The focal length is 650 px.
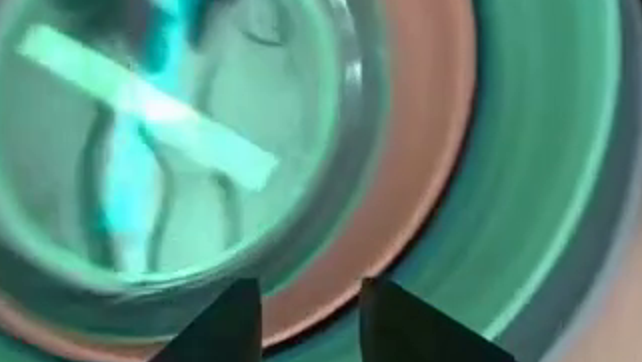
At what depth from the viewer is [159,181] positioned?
0.210m

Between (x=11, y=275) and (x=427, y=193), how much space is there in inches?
5.22

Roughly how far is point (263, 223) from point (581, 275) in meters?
0.093

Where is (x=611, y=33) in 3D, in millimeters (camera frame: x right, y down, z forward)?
(80, -41, 189)

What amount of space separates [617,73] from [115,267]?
0.158 meters

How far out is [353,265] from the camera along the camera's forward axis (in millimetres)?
185

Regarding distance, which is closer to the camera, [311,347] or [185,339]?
[185,339]

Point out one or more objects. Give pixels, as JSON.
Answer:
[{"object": "clear top plate", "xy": [143, 135]}]

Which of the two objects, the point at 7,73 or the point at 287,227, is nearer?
the point at 287,227

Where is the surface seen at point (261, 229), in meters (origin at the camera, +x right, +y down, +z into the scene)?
(-0.019, 0.015, 0.197)

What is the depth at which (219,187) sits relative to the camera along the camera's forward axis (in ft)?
0.678

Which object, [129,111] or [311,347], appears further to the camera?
[129,111]

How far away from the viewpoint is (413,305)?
0.094 m

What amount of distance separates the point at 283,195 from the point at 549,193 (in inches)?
2.96

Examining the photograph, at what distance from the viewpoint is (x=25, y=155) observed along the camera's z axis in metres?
0.213

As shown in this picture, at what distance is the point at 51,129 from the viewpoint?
0.704 ft

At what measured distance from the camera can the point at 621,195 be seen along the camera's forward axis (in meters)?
0.197

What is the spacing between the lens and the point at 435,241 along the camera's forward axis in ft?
0.611
